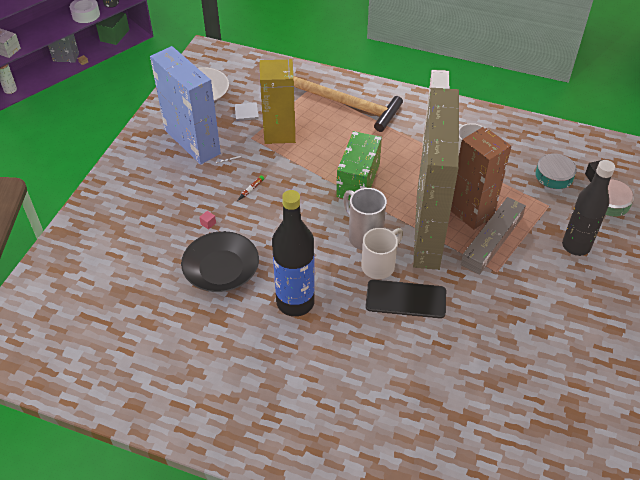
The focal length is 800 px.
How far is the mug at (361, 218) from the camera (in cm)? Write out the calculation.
Physical span ≈ 7.1 cm
Edge pixels: (349, 220), (384, 215)
Span in the image = √((384 - 349)² + (220 - 215)²) = 35 px
Distance = focal length · physical span / span in the image = 800 · 7.1 / 35 = 162.3 cm
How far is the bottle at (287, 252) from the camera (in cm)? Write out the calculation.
Physical span ≈ 7.1 cm
Edge pixels: (273, 253), (313, 252)
Span in the image = √((313 - 273)² + (253 - 252)²) = 40 px
Distance = focal length · physical span / span in the image = 800 · 7.1 / 40 = 142.0 cm
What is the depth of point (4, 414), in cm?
240.3
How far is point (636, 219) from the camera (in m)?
1.72
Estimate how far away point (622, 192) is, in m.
1.73
